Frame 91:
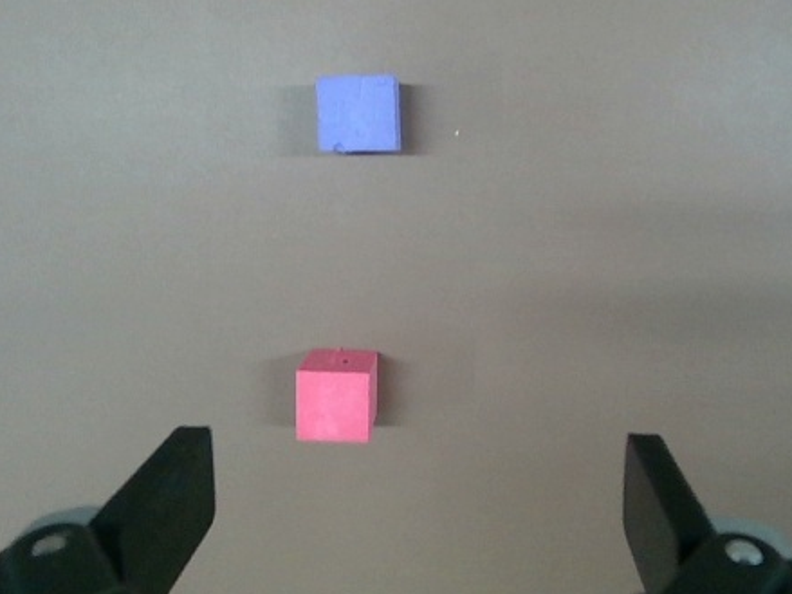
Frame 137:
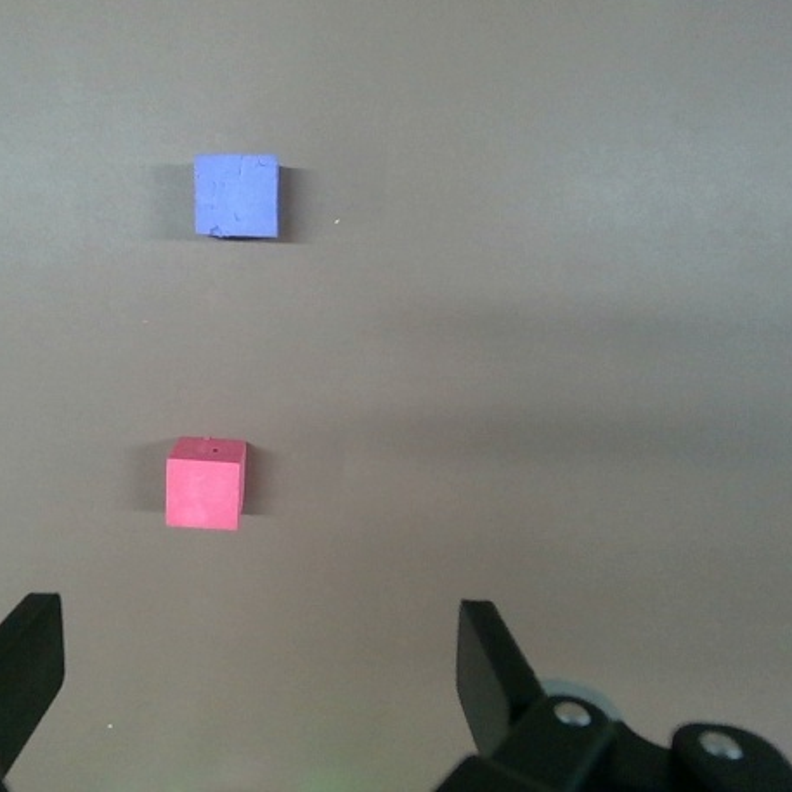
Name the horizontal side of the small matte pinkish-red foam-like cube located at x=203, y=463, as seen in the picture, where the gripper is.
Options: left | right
right
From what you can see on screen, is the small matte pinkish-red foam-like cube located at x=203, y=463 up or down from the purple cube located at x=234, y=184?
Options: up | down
down
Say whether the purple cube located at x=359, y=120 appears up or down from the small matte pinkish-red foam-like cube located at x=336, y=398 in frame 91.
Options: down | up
up
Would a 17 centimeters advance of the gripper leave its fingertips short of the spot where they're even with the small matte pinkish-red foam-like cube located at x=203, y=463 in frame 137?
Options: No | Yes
Yes
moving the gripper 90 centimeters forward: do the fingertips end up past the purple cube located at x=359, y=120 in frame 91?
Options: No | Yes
Yes
